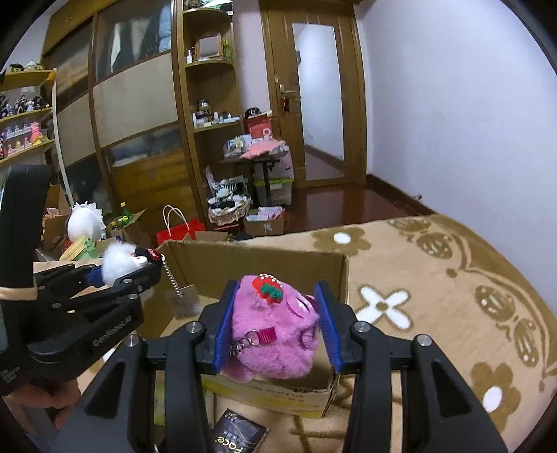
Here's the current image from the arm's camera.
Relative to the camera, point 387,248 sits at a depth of 38 centimetres.
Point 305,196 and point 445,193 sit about 119 centimetres from each other.
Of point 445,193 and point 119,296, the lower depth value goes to point 119,296.
